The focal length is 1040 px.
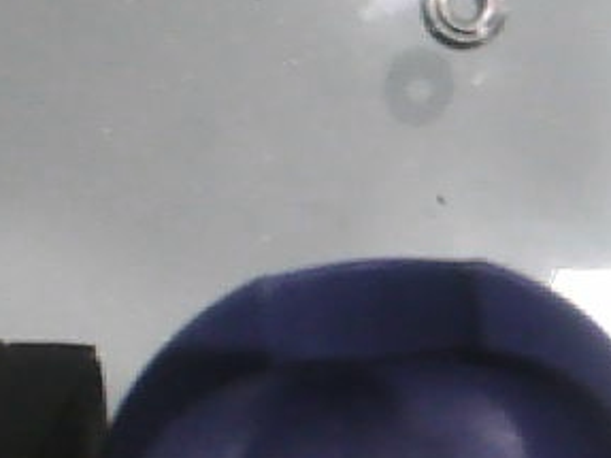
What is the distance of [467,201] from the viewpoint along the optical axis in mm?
163

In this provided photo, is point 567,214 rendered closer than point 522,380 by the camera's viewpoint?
No

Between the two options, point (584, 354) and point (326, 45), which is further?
point (326, 45)

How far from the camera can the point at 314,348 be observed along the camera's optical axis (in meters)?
0.113

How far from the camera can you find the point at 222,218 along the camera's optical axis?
165 mm

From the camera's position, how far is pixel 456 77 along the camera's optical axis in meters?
0.158

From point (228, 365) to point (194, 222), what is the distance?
0.055m

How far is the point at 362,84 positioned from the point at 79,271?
0.053m

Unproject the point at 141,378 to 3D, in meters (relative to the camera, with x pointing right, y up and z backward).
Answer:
(-0.017, -0.015, -0.112)

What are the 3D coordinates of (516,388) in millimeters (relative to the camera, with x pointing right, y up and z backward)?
(23, -18, -114)

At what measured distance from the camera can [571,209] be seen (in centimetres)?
16.3

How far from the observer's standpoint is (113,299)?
6.66 inches

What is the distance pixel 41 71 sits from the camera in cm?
15.9

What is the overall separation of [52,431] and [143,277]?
0.075m

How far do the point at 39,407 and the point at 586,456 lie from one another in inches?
2.33

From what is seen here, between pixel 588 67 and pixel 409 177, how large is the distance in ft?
0.107

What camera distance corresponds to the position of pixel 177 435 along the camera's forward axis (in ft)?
0.377

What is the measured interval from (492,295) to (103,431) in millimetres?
42

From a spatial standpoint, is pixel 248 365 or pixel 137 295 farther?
pixel 137 295

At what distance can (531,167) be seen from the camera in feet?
0.528

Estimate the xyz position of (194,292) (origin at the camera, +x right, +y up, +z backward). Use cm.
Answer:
(-1.7, -1.0, -16.9)
